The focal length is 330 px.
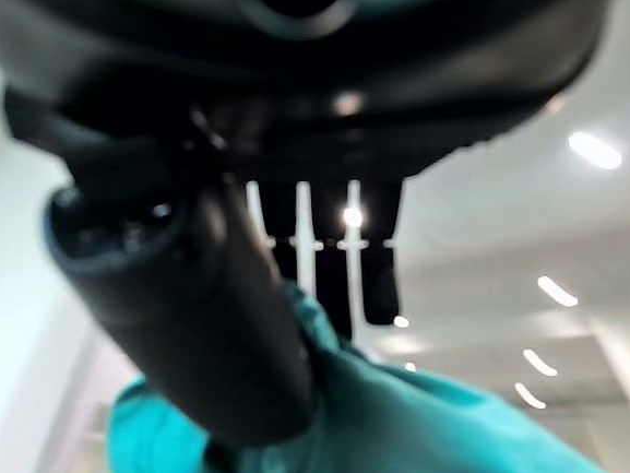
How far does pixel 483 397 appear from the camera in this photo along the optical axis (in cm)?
9.4

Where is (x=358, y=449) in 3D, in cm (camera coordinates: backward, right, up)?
(-7.7, 1.1, -5.2)

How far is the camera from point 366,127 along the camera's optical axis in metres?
0.058

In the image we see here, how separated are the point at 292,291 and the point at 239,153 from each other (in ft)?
0.161

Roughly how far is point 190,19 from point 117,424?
10.7 centimetres

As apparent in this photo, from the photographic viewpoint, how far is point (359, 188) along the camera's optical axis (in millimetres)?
113

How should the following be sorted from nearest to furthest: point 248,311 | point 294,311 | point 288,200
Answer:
point 248,311 < point 294,311 < point 288,200

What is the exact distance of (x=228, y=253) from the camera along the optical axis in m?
0.059

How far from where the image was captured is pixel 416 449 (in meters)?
0.076

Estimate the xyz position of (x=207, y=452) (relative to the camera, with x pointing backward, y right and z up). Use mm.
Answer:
(-84, -28, -56)

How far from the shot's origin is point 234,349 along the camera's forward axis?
0.214 ft

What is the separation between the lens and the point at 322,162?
0.214ft

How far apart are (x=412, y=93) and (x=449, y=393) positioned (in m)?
0.087

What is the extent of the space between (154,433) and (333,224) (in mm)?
89

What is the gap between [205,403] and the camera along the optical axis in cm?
7.1

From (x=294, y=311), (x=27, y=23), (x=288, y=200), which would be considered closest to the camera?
(x=27, y=23)

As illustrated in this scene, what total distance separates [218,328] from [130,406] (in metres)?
0.062

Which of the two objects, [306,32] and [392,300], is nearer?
[306,32]

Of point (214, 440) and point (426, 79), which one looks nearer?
point (426, 79)

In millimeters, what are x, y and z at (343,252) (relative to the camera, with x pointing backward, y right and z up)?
(-140, 12, -7)

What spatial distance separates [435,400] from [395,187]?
6.5 centimetres

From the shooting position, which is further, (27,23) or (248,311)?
(248,311)

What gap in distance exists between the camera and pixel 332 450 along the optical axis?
79 mm
